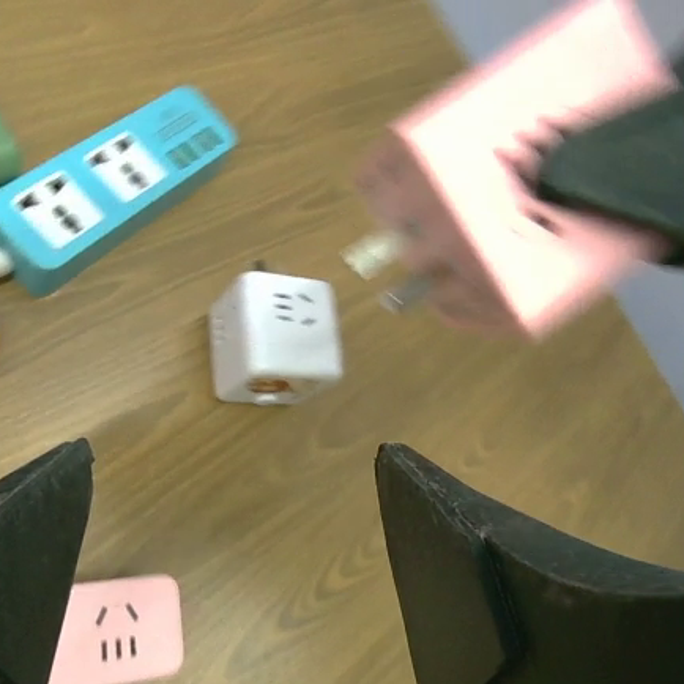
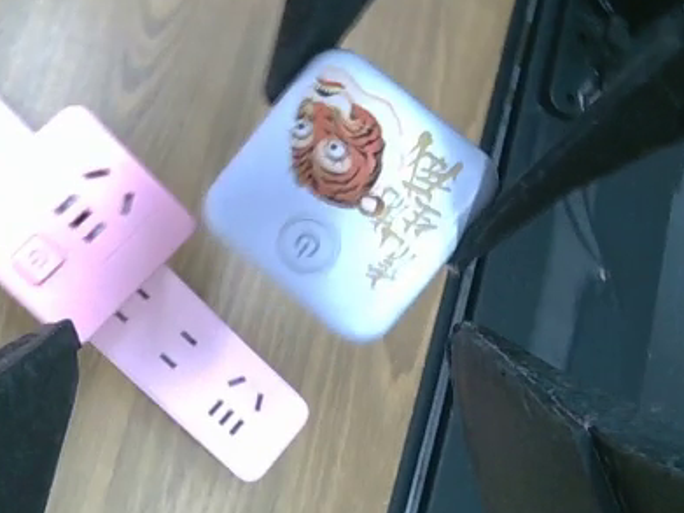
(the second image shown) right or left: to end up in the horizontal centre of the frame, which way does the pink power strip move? Right
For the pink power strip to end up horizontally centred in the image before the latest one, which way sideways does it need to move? Right
